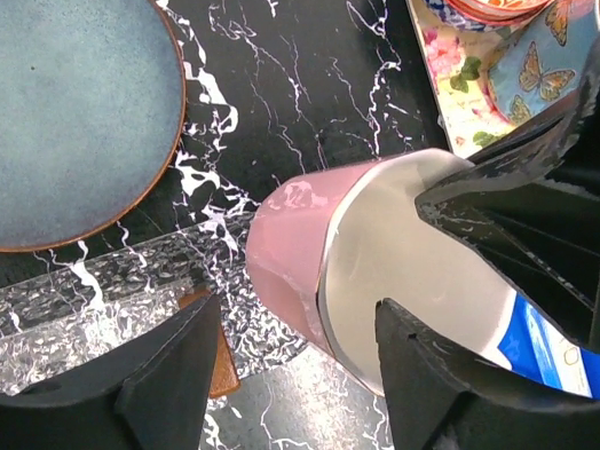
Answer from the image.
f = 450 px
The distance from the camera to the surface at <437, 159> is 15.5 cm.
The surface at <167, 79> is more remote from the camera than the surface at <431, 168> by 14.6 cm.
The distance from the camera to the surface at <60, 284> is 30.4 cm.
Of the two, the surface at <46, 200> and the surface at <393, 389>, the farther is the surface at <46, 200>.
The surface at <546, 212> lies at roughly 12.2 cm from the camera.
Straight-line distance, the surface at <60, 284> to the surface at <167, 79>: 15.9 cm.
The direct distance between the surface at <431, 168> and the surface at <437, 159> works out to 0.8 cm.
